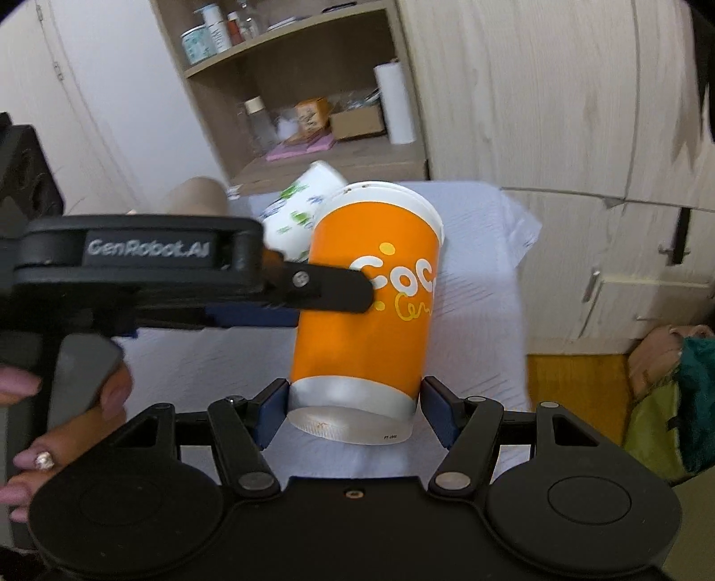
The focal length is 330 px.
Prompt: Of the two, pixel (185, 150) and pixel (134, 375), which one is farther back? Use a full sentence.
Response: From the camera's viewpoint, the farther of pixel (185, 150) and pixel (134, 375) is pixel (185, 150).

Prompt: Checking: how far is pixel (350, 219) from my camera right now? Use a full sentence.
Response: The estimated depth of pixel (350, 219) from the camera is 149 millimetres.

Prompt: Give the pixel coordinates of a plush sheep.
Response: I don't see any plush sheep in this image.

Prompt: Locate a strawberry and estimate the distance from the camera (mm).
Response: No strawberry in view, so I can't say.

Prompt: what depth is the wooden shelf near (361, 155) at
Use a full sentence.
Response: From the viewpoint of this photo, the wooden shelf near (361, 155) is 651 millimetres away.

